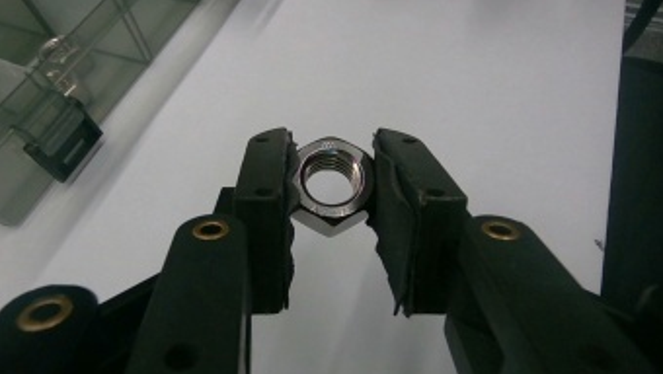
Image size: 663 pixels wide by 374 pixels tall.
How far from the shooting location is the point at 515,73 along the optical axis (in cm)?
18.7

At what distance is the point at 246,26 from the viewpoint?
21.3cm

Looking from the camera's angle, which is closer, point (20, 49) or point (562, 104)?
point (562, 104)

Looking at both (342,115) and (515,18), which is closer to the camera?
(342,115)

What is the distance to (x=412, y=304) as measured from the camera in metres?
0.088

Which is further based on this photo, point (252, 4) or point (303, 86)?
point (252, 4)

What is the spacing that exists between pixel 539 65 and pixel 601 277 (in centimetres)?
9.5

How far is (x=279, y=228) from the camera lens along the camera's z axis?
8.1cm

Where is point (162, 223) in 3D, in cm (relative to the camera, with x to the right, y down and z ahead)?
(-6.5, 1.4, 15.8)

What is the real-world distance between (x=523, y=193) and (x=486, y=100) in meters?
0.045

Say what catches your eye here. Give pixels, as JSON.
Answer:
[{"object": "steel hex nut", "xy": [330, 184]}]

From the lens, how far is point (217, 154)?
0.568ft

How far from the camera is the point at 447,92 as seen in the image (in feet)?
0.601

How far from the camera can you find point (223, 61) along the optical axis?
0.201 metres

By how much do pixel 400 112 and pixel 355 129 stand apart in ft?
0.068

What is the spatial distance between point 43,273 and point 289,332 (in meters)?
0.095

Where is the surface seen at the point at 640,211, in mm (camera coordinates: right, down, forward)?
(132, 10, 189)

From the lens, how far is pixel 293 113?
0.597 feet
